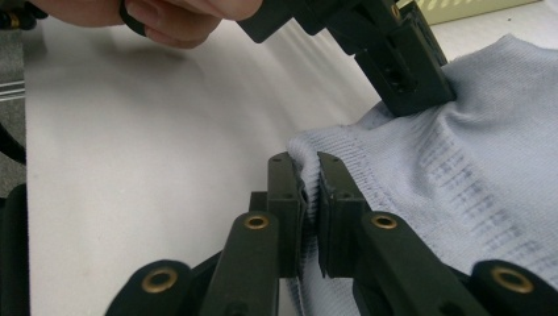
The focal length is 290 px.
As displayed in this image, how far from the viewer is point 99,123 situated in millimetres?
141

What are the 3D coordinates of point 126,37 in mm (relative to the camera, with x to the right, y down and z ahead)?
(-95, -76, 179)

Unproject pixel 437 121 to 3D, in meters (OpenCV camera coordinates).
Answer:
(0.059, -0.013, 0.105)

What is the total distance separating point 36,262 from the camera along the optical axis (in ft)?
0.340

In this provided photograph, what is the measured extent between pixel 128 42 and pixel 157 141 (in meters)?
0.081

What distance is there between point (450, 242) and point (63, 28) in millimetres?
236

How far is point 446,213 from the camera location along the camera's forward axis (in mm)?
108

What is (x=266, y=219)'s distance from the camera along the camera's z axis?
2.74 inches

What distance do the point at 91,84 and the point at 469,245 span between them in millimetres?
191

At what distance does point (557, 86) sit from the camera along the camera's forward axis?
0.099 metres

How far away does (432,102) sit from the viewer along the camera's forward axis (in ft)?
0.344

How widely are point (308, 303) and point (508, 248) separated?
74mm

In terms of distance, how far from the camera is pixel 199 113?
6.00 inches

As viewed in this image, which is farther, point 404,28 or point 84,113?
point 84,113

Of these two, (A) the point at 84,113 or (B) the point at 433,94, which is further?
(A) the point at 84,113

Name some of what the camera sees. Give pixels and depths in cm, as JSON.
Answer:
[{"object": "hem", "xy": [474, 171], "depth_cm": 10.4}]

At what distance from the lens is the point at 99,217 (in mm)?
115

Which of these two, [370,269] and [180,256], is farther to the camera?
[180,256]
